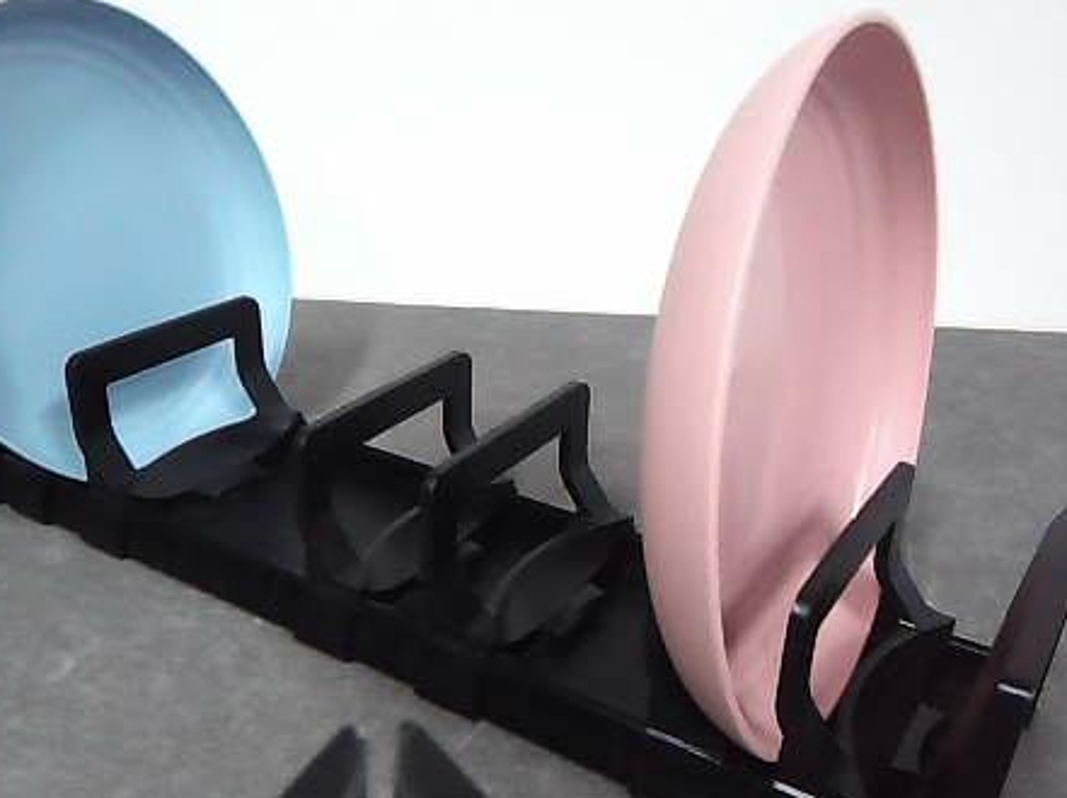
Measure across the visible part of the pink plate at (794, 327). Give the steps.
True size ≈ 16.8 cm
Edges: (742, 742), (831, 27)
Apparent size = √((831 − 742)² + (742 − 27)²) = 721 px
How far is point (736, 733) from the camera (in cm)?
27.1
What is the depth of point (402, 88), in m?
0.666
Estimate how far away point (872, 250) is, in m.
0.362
